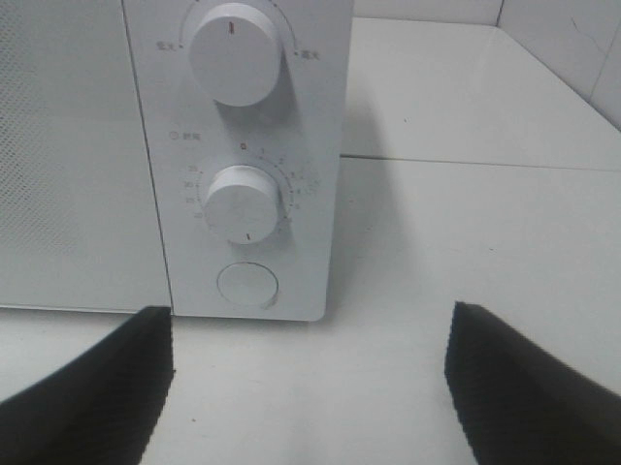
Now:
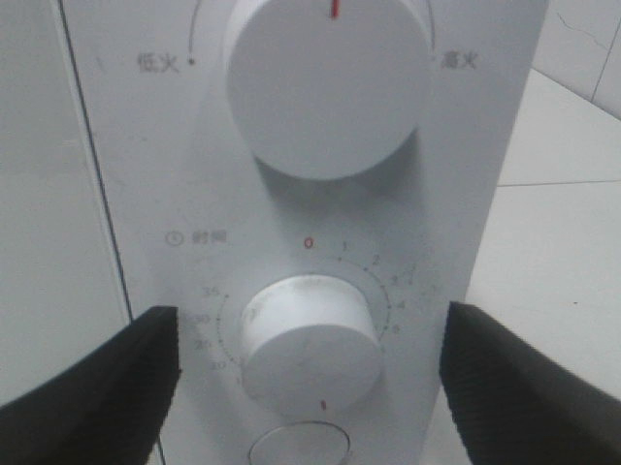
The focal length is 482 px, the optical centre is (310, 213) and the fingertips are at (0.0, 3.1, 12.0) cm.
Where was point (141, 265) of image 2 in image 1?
[157, 148]
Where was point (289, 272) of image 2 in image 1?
[234, 162]
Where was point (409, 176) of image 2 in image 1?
[294, 115]
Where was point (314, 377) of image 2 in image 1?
[242, 217]
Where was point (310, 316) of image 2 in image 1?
[237, 181]
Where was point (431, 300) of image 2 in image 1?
[315, 190]
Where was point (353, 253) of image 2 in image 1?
[268, 155]
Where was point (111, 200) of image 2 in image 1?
[144, 110]
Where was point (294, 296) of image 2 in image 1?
[233, 173]
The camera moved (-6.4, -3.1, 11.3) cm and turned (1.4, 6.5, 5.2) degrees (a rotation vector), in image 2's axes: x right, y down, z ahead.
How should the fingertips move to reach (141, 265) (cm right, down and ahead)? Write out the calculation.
Match in image 1: (157, 148)
Lens distortion: small
Without the rotation = (157, 148) rotated by (-1.4, -6.5, -5.2) degrees = (90, 175)
Parallax in y = 175 - 265 = -90 px
Pixels from centre = 175 - 213 = -38 px
Depth = (focal length * move down - pixels from centre * move ahead) / parallax = (482 * (-3.1) - (-38) * 11.3) / (-90) = (-1494.2 - (-429.4)) / (-90) = -1064.8 / (-90) = 11.8 cm
Right of the camera = (x - centre x) * depth / focal length = (141 - 310) * 11.8 / 482 = -4.1 cm
Down from the camera = (y - centre y) * depth / focal length = (265 - 213) * 11.8 / 482 = 1.3 cm
From the fingertips = (right, down, depth) - fingertips = (-4.1, 1.3, 11.8) - (0.0, 3.1, 12.0) = (-4.1, -1.8, -0.2) cm
Would the fingertips close on that exact spot? maybe
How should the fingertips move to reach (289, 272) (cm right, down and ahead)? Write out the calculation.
Match in image 1: (234, 162)
Lens distortion: small
Without the rotation = (234, 162) rotated by (-1.4, -6.5, -5.2) degrees = (173, 183)
Parallax in x = 173 - 289 = -116 px
Pixels from centre = 173 - 310 = -137 px
Depth = (focal length * move right - pixels from centre * move ahead) / parallax = (482 * (-6.4) - (-137) * 11.3) / (-116) = (-3084.8 - (-1548.1)) / (-116) = -1536.7 / (-116) = 13.2 cm
Right of the camera = (x - centre x) * depth / focal length = (289 - 310) * 13.2 / 482 = -0.6 cm
Down from the camera = (y - centre y) * depth / focal length = (272 - 213) * 13.2 / 482 = 1.6 cm
From the fingertips = (right, down, depth) - fingertips = (-0.6, 1.6, 13.2) - (0.0, 3.1, 12.0) = (-0.6, -1.5, 1.2) cm
Would the fingertips close on that exact spot? no
